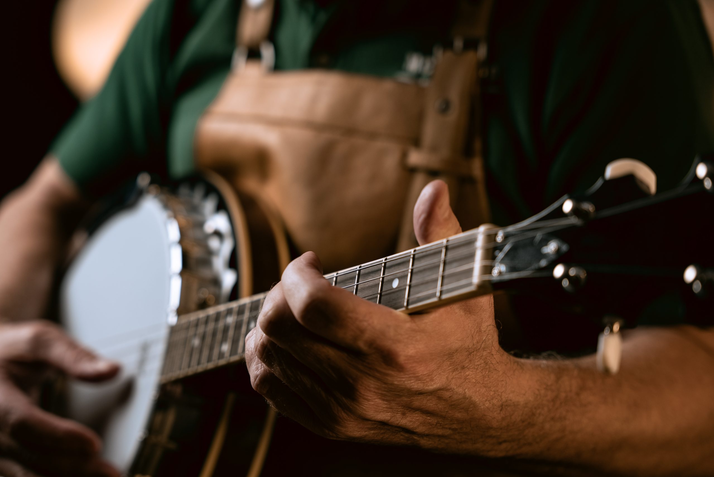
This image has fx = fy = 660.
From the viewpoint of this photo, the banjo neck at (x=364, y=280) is 36 cm away.
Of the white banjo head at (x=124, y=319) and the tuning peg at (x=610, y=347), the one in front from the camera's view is the tuning peg.
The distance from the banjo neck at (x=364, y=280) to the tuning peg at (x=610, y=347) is 13 cm.
